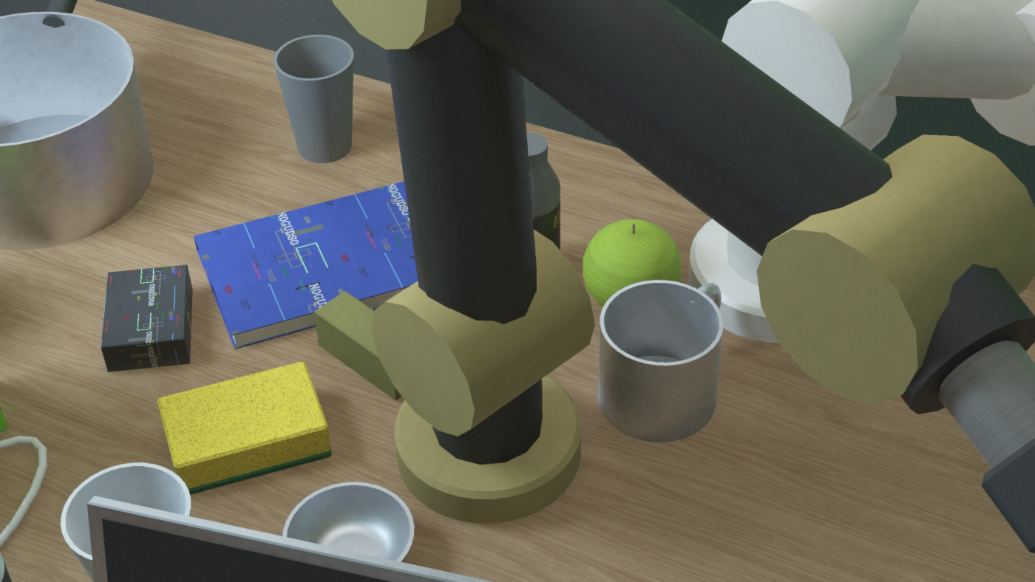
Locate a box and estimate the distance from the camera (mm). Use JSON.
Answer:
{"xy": [147, 318], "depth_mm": 1269}

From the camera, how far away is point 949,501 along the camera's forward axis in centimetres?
115.5

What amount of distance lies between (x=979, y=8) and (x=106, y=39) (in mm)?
761

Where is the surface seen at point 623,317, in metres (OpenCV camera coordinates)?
(0.082, 0.020, 1.222)

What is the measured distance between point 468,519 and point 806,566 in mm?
241

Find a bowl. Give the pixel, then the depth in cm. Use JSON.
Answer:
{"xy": [354, 520], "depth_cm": 114.4}

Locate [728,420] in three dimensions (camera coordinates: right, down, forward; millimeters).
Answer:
(161, 99, 1216)

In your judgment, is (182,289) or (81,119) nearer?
(182,289)

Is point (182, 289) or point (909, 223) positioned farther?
point (182, 289)

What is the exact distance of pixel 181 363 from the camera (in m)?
1.270

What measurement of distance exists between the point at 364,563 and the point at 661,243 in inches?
18.89

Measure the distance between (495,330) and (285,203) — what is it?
42.7 cm

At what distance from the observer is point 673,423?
3.898ft

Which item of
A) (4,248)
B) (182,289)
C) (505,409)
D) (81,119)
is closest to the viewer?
(505,409)

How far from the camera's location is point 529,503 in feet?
3.734

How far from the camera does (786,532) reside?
113.7 cm

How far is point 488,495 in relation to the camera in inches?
44.26

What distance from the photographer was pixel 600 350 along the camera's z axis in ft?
3.900

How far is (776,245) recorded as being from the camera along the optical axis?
84.2 centimetres
